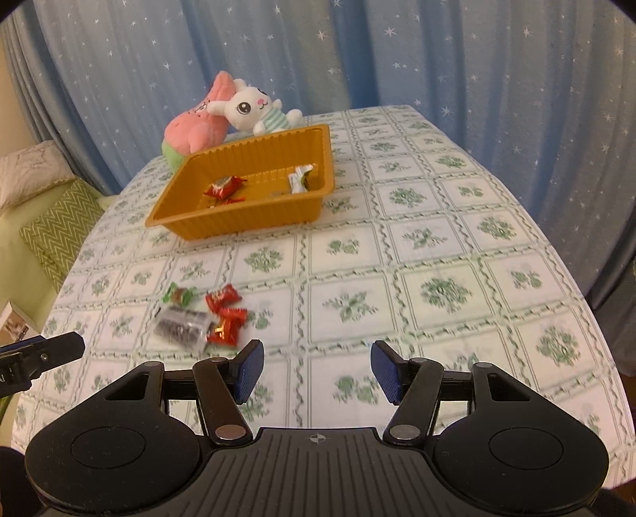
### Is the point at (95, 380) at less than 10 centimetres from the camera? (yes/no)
No.

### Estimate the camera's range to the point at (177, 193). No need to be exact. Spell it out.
Forty-four centimetres.

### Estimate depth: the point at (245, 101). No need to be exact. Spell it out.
Fifty-three centimetres.

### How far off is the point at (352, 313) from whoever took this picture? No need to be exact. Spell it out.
Twenty-nine centimetres.

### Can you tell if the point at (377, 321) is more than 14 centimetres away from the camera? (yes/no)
Yes.

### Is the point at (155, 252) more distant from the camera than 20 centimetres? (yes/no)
Yes.

